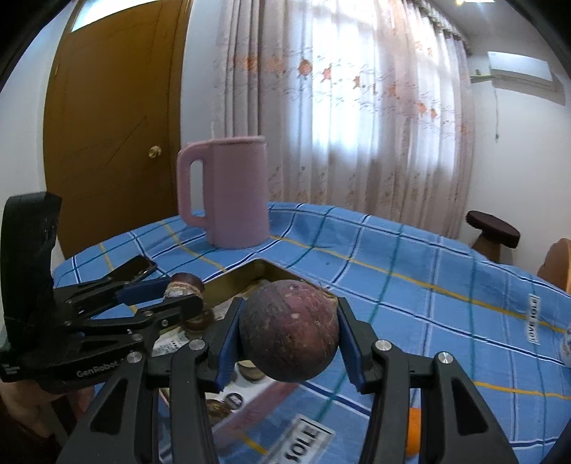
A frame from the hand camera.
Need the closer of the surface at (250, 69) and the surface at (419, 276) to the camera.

the surface at (419, 276)

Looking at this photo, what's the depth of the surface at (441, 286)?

28.8 cm

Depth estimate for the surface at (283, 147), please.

97.8 cm

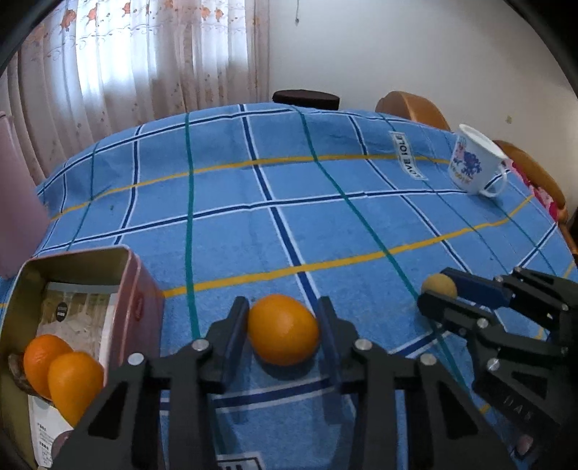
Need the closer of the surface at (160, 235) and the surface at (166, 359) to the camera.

the surface at (166, 359)

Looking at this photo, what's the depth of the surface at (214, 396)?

9.6 cm

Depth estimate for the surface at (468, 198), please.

25.1 cm

